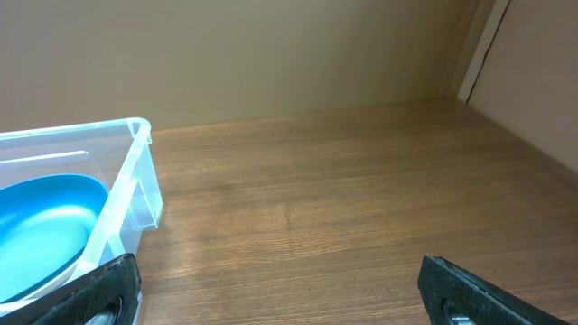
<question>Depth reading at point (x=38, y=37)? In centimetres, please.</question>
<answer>It's 51.0 cm away.</answer>
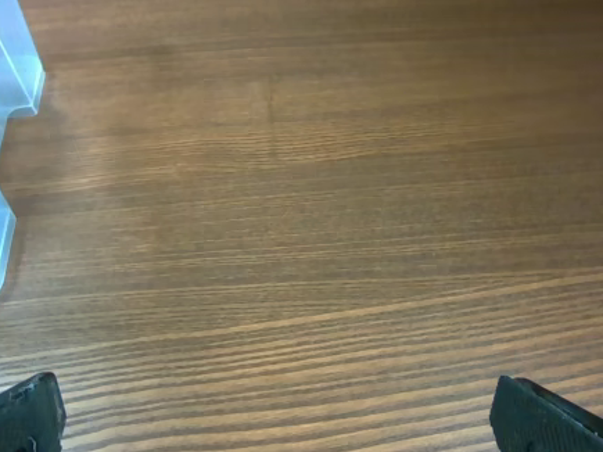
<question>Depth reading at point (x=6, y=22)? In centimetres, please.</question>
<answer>It's 31.4 cm away.</answer>
